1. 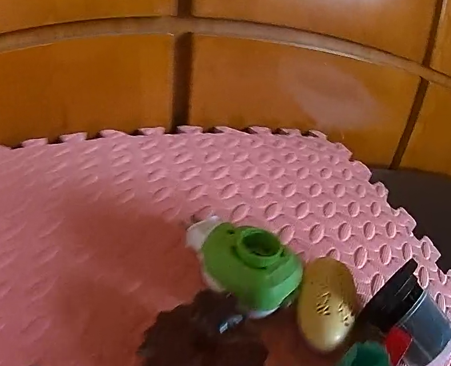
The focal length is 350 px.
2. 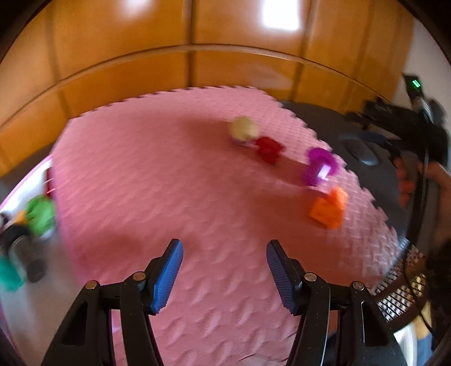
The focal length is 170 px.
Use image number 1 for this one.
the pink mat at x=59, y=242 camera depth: 9.4 in
